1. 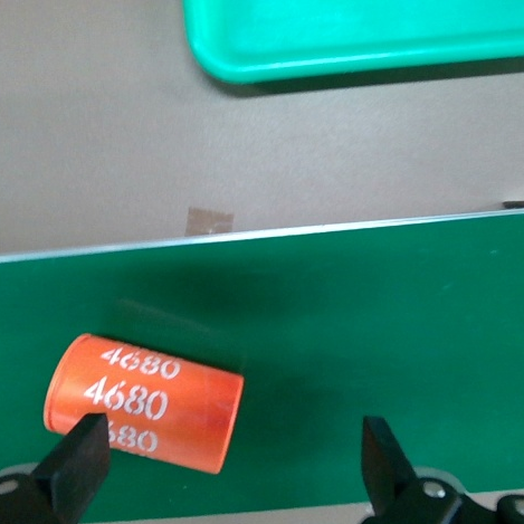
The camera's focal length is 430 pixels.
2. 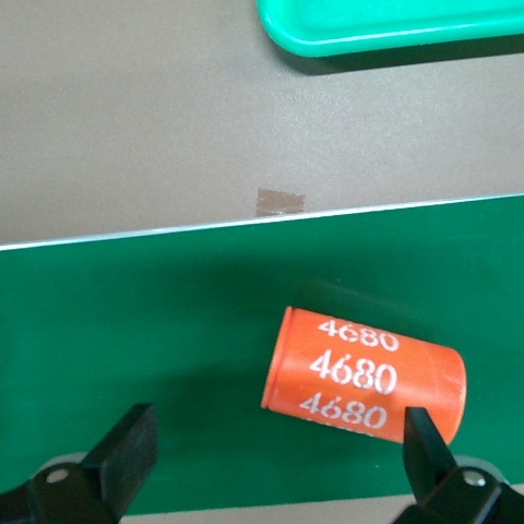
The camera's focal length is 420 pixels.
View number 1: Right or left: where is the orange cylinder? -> Left
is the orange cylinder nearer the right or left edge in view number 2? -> Right
